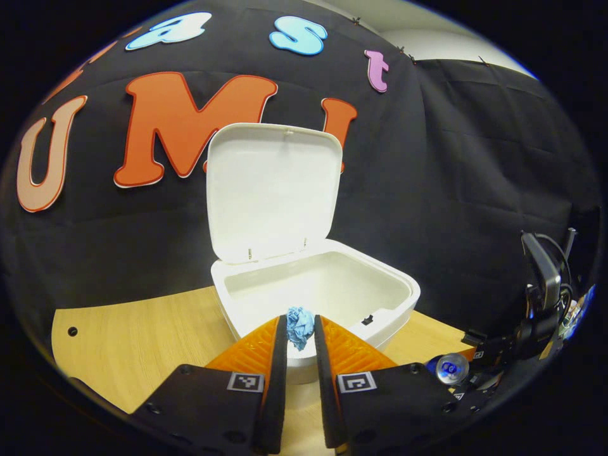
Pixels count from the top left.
The surface at (192, 281) is how far from the camera? Give it in inches.
Roughly 19.8 in.

I need the actual distance from the surface at (192, 281) to the surface at (220, 91), not the on-screen one. Give it in inches.
They're about 22.5 in apart.

Is the surface at (179, 114) at a shallower depth than the surface at (134, 314)?
yes

Compute the depth of the surface at (277, 171) in camera coordinates. Give it in inches.
Around 10.1 in.

Which one is more in the foreground, the surface at (420, 118) or the surface at (272, 281)?
The surface at (272, 281) is closer.

